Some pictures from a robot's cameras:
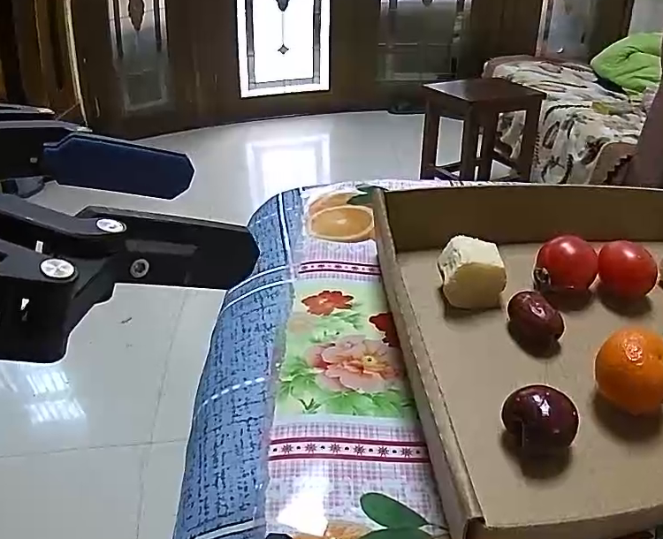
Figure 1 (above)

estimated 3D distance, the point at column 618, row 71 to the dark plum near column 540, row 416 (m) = 2.5
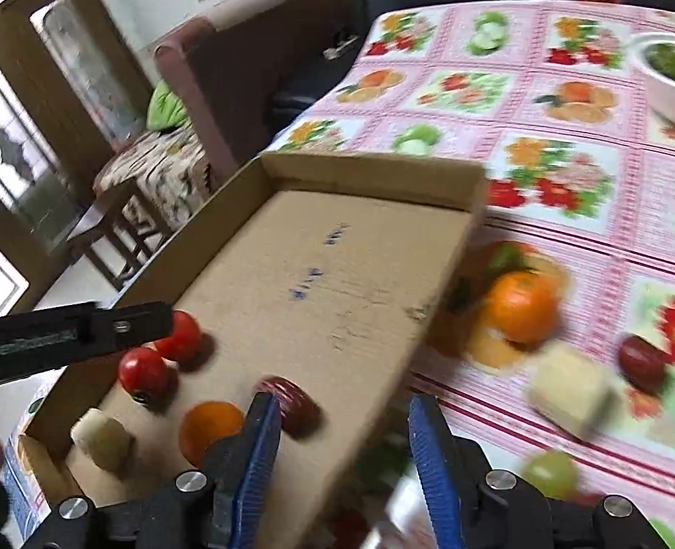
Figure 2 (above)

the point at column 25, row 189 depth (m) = 2.2
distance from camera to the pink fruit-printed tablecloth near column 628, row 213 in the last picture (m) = 0.2
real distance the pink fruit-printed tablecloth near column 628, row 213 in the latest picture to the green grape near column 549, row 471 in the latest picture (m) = 0.2
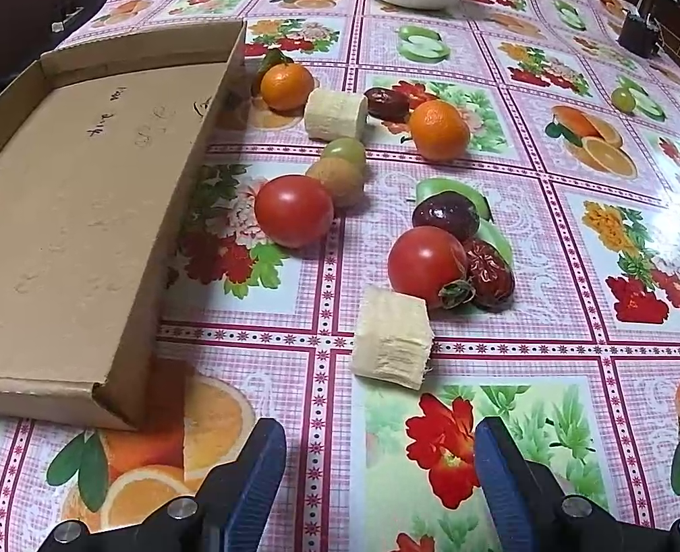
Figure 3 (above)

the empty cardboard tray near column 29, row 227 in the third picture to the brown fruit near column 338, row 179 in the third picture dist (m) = 0.2
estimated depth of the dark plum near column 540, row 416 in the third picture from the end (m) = 0.2
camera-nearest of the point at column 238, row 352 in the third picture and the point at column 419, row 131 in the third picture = point at column 238, row 352 in the third picture
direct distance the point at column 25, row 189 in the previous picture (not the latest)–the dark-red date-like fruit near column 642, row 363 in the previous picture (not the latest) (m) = 3.2
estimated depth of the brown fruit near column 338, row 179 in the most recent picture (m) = 0.2
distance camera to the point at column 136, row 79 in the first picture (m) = 3.0
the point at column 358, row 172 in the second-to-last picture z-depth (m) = 0.3
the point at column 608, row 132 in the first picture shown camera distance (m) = 1.6
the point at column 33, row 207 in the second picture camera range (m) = 2.3
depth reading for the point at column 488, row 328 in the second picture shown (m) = 0.2
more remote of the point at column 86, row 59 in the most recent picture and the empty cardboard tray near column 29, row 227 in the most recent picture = point at column 86, row 59 in the most recent picture
